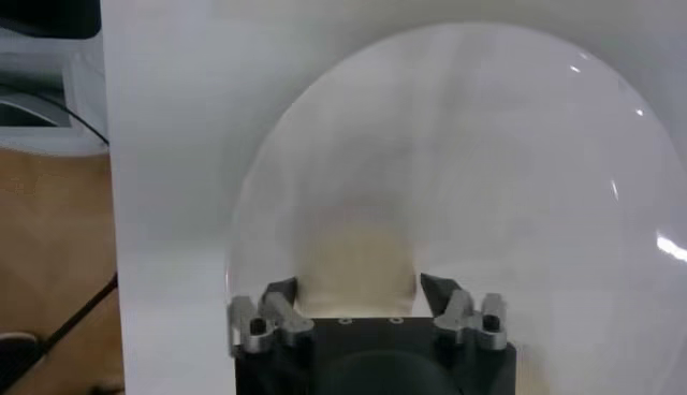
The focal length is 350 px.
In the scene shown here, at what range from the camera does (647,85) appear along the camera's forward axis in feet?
0.83

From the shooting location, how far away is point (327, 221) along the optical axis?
0.23m

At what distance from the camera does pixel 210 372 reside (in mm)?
244

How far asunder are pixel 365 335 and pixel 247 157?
0.462ft

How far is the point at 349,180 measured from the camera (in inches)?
9.13

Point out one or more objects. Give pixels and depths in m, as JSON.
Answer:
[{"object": "plate", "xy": [483, 161], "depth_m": 0.240}]

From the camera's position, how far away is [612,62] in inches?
9.82

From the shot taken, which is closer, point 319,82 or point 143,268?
point 319,82

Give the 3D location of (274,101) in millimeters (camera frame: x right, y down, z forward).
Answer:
(-47, -67, 233)

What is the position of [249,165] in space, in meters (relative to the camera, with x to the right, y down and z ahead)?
(-0.064, -0.025, 0.235)

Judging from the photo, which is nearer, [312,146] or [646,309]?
[312,146]

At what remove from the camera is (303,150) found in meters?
0.22

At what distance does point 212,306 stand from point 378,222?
4.99 inches

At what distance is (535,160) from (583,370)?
0.16 m

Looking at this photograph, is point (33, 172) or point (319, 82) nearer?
point (319, 82)

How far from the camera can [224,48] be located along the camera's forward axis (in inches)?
8.95

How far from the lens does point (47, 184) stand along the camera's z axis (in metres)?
0.93

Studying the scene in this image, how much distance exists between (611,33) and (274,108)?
0.24m
